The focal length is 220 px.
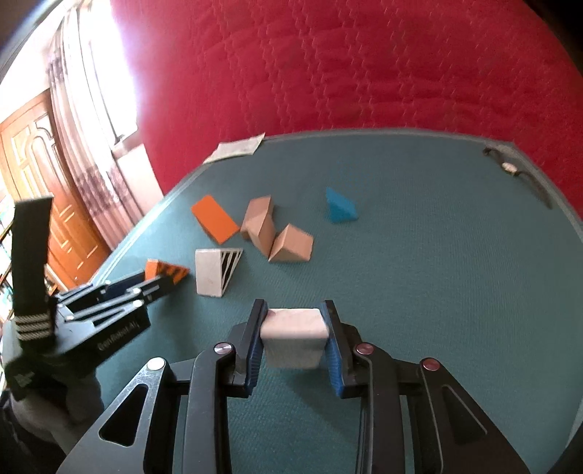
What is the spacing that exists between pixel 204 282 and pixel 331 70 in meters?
0.49

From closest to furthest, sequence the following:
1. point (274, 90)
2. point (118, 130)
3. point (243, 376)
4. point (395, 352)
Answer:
point (243, 376) → point (395, 352) → point (274, 90) → point (118, 130)

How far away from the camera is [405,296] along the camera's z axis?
0.14 meters

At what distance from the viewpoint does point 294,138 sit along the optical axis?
18.30 inches

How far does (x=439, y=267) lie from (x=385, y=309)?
0.06m

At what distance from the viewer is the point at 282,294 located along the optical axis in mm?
174

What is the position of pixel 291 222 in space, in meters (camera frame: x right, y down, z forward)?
(0.000, -0.026, 0.241)

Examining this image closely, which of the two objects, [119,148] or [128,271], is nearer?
[128,271]

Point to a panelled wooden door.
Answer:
(33,153)

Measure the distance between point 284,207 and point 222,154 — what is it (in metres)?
0.33

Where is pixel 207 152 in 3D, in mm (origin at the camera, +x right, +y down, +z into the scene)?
(-264, -295, 632)

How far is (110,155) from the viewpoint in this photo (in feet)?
4.21

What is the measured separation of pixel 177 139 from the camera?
63.3cm

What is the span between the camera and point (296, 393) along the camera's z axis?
0.379ft

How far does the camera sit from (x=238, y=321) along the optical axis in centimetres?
16.5

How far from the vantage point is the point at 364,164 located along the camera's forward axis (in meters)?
0.30

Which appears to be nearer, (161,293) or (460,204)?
(161,293)

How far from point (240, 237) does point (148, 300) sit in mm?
121
